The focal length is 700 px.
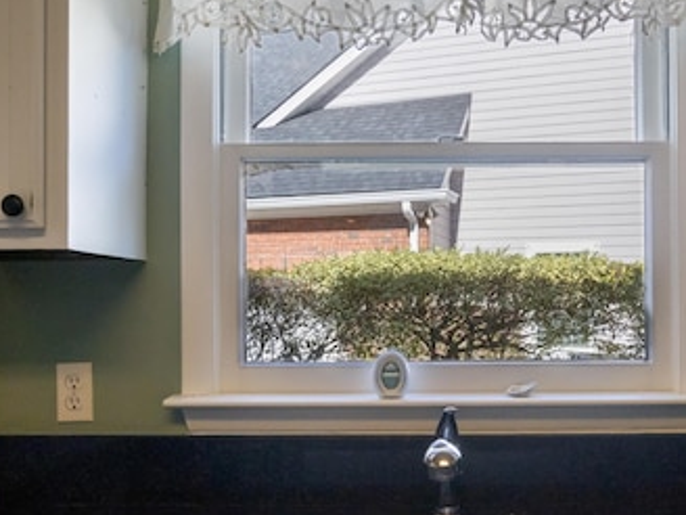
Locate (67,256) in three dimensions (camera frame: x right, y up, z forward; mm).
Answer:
(-516, -4, 1388)

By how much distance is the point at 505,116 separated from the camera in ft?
4.92

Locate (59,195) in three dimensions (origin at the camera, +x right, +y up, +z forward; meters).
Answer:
(-0.43, 0.09, 1.14)

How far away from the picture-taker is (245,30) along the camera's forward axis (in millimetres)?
1404

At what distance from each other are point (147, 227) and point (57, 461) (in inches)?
19.6

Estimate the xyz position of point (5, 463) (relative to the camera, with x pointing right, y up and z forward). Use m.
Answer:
(-0.66, -0.41, 1.41)

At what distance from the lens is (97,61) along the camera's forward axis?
1271mm

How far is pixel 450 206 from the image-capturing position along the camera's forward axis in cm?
149

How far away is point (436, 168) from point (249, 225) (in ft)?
1.36

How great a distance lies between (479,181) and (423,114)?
0.19 m

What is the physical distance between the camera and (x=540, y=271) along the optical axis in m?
1.44

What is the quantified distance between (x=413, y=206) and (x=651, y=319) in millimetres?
558

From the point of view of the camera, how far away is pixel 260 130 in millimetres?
1551

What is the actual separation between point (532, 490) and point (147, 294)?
87 centimetres

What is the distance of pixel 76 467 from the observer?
1.40m

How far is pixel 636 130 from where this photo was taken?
1466mm

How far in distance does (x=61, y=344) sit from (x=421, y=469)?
77 centimetres

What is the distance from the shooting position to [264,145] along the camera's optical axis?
1.50 metres
